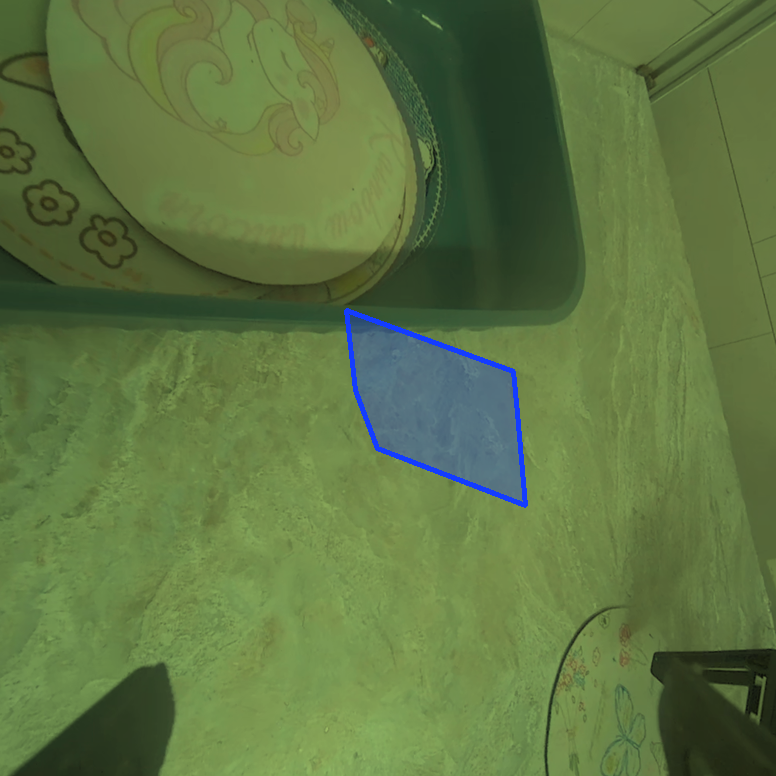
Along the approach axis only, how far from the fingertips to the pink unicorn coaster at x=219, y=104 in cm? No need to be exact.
22
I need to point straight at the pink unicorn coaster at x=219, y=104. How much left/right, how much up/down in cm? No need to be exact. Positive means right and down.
-10, -9
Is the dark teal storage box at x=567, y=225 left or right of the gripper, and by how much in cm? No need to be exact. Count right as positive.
9
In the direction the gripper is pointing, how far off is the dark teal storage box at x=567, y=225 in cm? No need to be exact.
26
